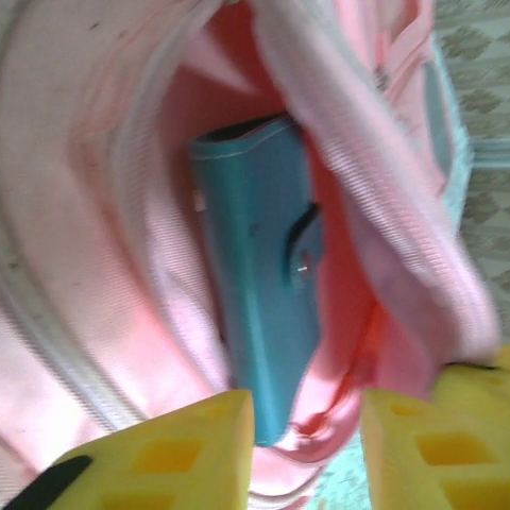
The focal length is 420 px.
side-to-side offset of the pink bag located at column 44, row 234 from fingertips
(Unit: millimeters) left 70
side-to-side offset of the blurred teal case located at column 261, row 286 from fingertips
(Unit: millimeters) left 15
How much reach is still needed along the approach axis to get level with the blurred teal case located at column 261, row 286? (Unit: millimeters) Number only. 49
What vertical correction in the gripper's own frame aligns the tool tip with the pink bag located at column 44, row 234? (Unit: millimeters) up 30
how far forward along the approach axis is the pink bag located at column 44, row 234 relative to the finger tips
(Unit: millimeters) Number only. 30
